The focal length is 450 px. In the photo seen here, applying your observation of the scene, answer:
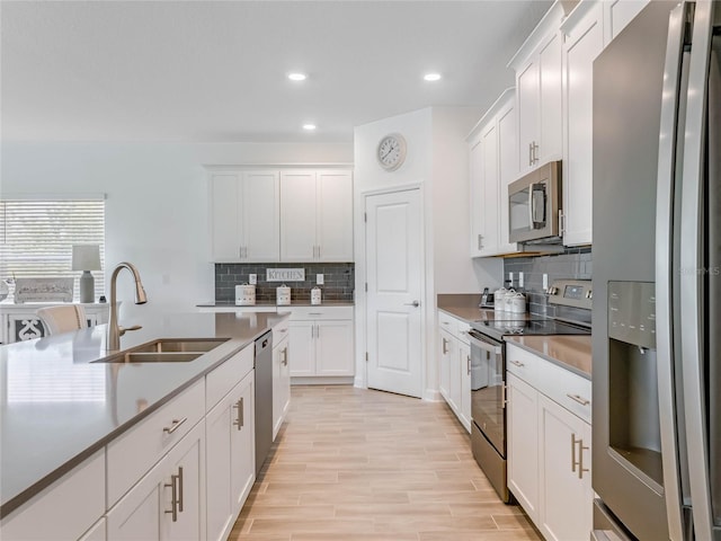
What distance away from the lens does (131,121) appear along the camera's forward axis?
15.4 feet

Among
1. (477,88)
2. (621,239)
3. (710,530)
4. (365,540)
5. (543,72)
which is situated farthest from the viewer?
(477,88)

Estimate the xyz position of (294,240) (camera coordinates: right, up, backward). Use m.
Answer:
(-0.77, 0.35, -5.24)

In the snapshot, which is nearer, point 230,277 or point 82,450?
point 82,450

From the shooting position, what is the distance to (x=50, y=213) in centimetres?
547

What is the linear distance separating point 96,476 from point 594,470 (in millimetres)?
1188

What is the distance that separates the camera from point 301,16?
8.96 ft

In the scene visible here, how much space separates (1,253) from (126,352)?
490 centimetres

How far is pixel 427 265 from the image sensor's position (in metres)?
4.28

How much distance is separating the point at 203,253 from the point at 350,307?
2024 millimetres

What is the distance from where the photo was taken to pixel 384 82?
372cm

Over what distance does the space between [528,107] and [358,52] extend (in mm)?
1287

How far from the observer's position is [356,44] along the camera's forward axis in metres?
3.08

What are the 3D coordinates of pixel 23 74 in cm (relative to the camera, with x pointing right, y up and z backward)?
(-266, 154, -355)

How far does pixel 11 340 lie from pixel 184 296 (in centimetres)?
185

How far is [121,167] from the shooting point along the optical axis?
18.0 ft

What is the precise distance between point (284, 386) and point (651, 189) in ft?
9.75

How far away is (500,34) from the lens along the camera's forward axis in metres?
2.99

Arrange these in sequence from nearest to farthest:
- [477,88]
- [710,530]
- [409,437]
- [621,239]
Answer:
[710,530]
[621,239]
[409,437]
[477,88]

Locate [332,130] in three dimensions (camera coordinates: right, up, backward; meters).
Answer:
(-0.31, 1.56, -5.01)

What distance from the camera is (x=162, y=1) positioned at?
260 cm

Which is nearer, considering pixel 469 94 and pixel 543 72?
pixel 543 72

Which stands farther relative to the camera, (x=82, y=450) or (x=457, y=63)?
(x=457, y=63)
